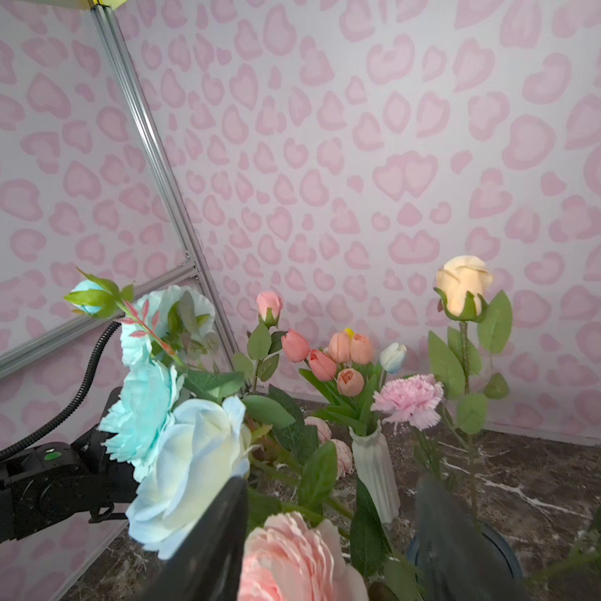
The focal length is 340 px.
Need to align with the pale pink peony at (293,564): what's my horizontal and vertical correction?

About 1.8 cm to the left and 9.5 cm down.

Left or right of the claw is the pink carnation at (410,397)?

Pretty sure it's right.

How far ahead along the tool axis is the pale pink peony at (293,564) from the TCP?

Estimated 3.2 cm.

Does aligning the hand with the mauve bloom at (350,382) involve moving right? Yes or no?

Yes.

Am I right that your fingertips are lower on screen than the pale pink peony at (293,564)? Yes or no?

No.

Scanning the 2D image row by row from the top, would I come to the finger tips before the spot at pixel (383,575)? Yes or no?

Yes.

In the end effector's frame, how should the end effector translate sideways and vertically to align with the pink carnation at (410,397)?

The alignment correction needed for the pink carnation at (410,397) in gripper coordinates is 7.6 cm to the right and 13.1 cm down.

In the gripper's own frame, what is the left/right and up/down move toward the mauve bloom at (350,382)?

Aligning the claw with the mauve bloom at (350,382) in the tool frame takes 2.5 cm to the right and 18.7 cm down.

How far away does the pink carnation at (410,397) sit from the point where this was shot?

Around 31.9 cm.

